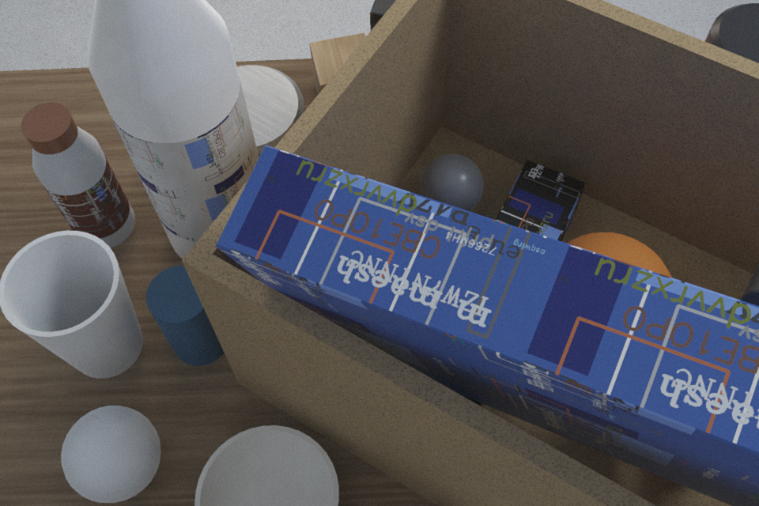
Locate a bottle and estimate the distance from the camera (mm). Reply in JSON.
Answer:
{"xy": [77, 175], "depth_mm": 534}

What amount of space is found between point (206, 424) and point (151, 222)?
0.162 m

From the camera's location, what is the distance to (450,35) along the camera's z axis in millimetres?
566

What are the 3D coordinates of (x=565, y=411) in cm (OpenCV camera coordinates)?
(8.2, 7.0, 37.3)

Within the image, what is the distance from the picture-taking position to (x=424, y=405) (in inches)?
14.83

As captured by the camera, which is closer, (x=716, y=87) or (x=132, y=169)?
(x=716, y=87)

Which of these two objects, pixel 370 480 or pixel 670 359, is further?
pixel 370 480

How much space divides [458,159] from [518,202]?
0.051 meters

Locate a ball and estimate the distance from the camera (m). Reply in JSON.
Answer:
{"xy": [111, 454], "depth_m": 0.481}

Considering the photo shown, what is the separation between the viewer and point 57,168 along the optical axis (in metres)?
0.528

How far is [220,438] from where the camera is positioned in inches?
21.24

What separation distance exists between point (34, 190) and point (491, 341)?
450mm

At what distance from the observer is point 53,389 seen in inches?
21.95

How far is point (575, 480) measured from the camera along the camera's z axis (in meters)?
0.354

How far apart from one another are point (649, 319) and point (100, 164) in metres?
0.381

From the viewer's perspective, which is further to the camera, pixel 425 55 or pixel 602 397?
pixel 425 55

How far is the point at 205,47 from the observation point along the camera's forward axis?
43.6 centimetres

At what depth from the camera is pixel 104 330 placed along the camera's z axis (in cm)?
49.8

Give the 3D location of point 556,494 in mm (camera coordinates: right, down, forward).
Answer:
(78, 106, 374)
